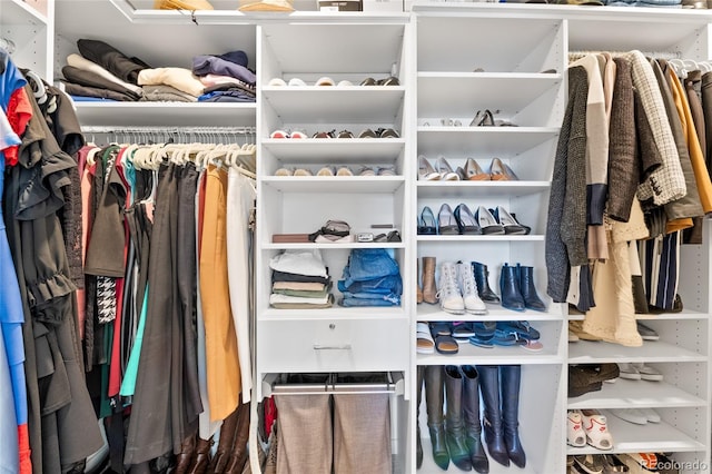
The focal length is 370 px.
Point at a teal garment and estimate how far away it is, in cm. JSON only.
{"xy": [135, 353], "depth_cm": 124.3}
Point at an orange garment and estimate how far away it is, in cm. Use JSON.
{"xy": [218, 302], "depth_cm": 130.3}
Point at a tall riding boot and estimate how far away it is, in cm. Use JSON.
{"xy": [436, 414], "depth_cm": 169.1}
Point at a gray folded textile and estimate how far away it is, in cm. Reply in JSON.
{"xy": [95, 81], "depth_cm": 147.1}
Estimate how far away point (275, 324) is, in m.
1.40
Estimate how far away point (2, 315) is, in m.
0.90
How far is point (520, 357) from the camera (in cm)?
147.0
